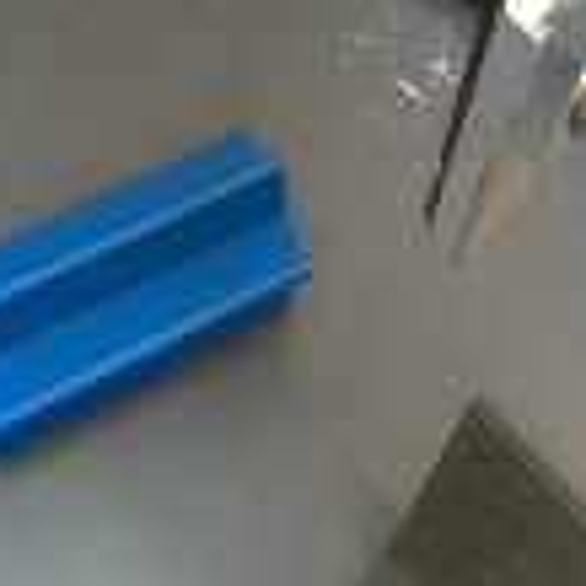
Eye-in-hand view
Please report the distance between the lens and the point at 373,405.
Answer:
Around 10.1 inches.
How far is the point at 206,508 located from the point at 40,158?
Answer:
Around 4.3 inches.
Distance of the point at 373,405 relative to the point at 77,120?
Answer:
Around 4.9 inches.
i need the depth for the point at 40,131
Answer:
Around 11.2 inches.
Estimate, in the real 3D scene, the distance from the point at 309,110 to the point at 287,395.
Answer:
Around 3.3 inches.
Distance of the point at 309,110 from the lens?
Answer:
Around 11.7 inches.
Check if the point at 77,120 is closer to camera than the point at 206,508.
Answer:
No.
